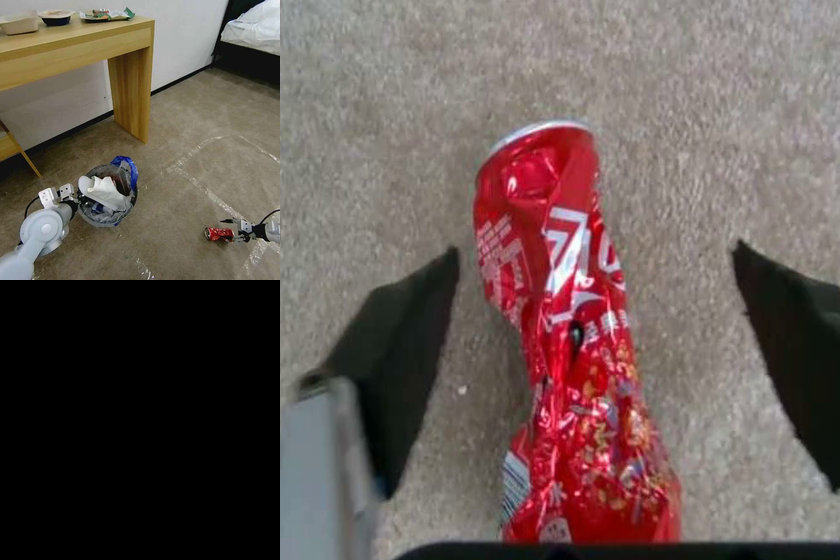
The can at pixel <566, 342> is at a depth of 13.9 cm.
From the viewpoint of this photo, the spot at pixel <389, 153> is 20.7 cm away.
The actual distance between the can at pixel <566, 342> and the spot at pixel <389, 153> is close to 12.6 cm.
